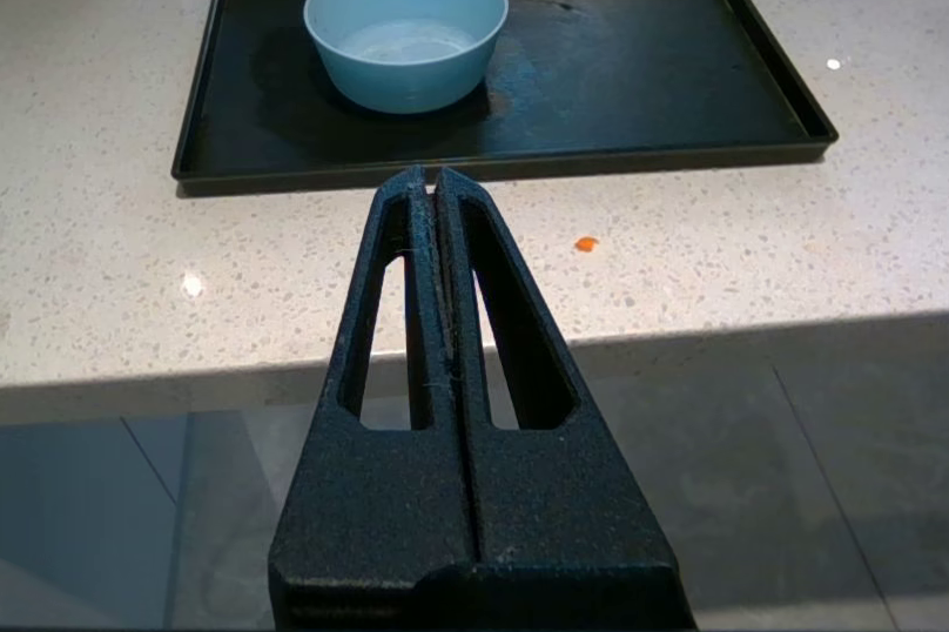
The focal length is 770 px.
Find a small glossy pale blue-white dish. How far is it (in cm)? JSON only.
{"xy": [403, 14], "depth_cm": 50.1}
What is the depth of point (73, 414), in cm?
36.8
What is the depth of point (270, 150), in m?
0.437
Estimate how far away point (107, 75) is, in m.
0.504
